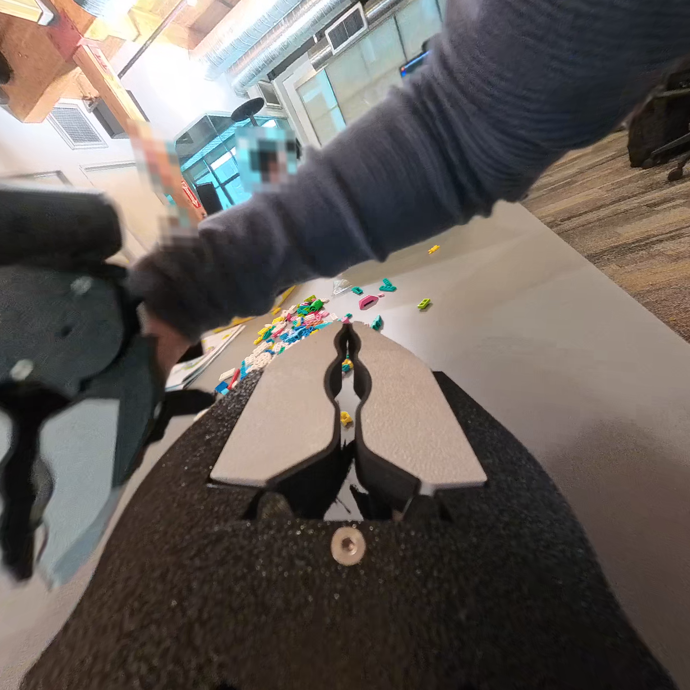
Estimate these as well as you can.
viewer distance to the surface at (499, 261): 348 millimeters
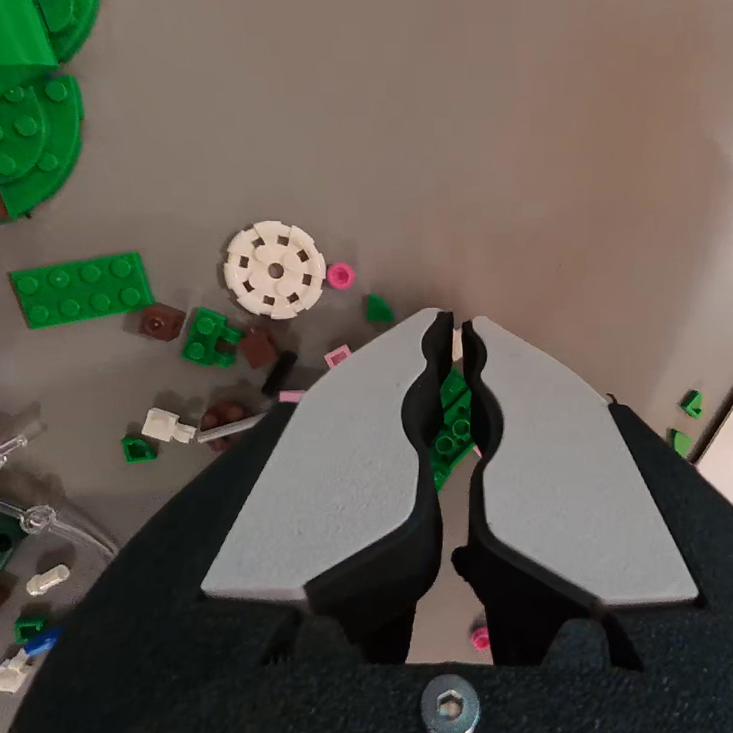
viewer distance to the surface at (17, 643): 186 millimeters
